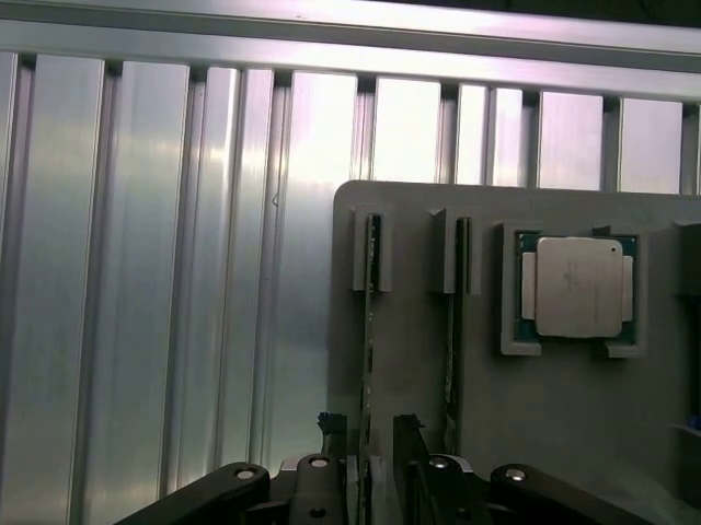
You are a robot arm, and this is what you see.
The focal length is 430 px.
Input: Range to the ram at pixel (x=371, y=317) (inches)?
Output: Approx. 7.3 inches.
Input: what depth is the point at (x=503, y=249) at
(Unit: inches)
Output: Approx. 7.3 inches.
Input: distance camera the point at (x=418, y=334)
(Unit: inches)
Output: Approx. 7.6 inches.
